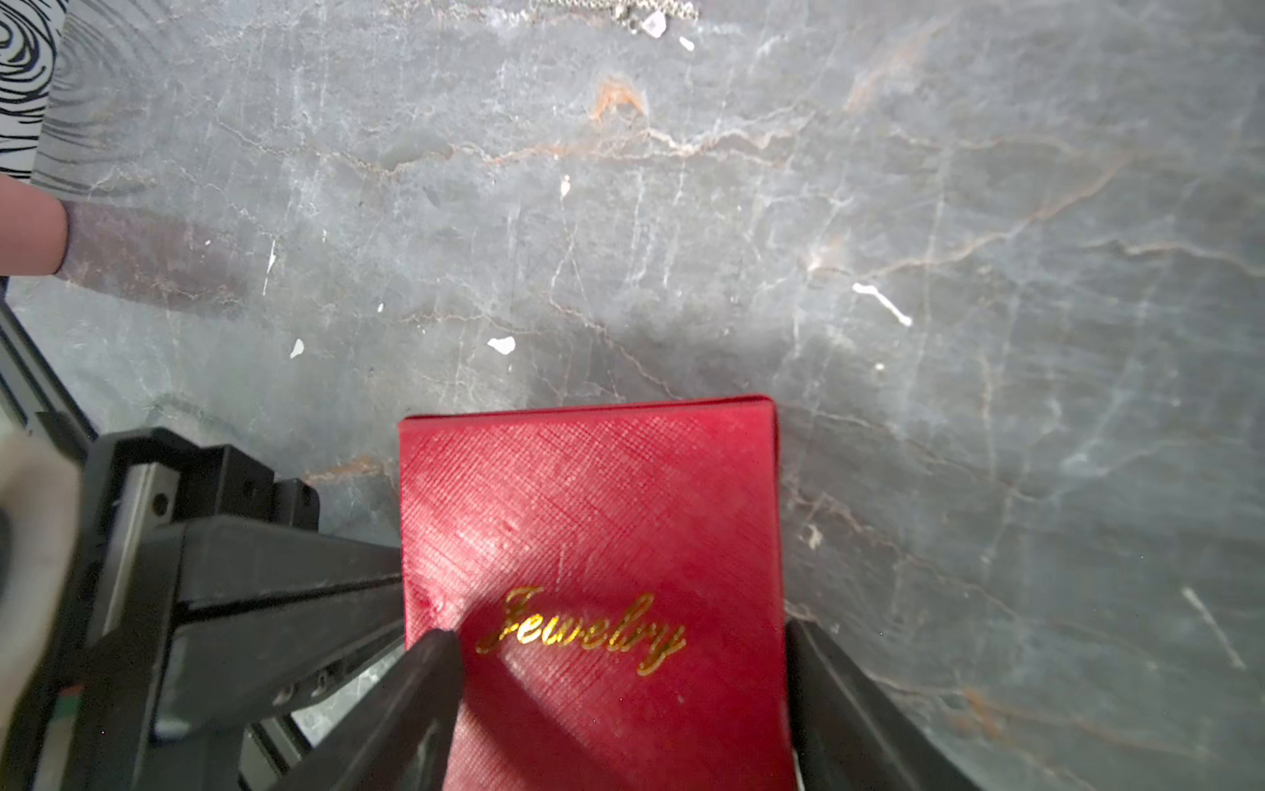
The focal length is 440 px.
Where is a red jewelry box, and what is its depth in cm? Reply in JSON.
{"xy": [590, 528], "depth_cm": 9.2}
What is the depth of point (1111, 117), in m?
0.09
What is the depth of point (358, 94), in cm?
19.0
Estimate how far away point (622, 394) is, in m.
0.14
